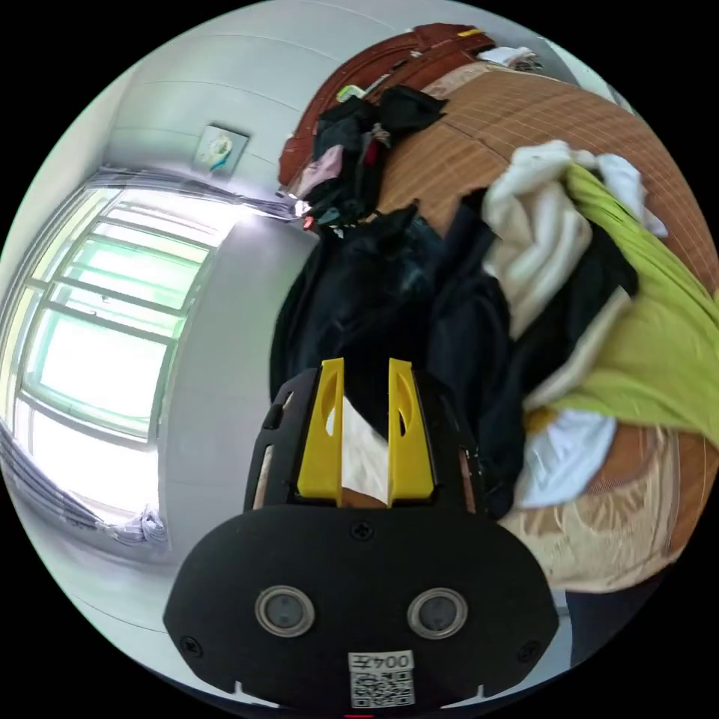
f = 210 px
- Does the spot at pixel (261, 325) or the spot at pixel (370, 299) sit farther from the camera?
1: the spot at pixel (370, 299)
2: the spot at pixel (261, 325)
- 2
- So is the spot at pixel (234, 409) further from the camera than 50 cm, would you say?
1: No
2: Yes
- 2
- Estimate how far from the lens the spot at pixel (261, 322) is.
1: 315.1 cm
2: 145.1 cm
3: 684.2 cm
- 2
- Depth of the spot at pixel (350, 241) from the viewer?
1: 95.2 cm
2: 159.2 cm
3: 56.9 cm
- 3
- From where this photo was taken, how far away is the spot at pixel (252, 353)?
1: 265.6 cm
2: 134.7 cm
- 2
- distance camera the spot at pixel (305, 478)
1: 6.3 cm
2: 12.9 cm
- 1
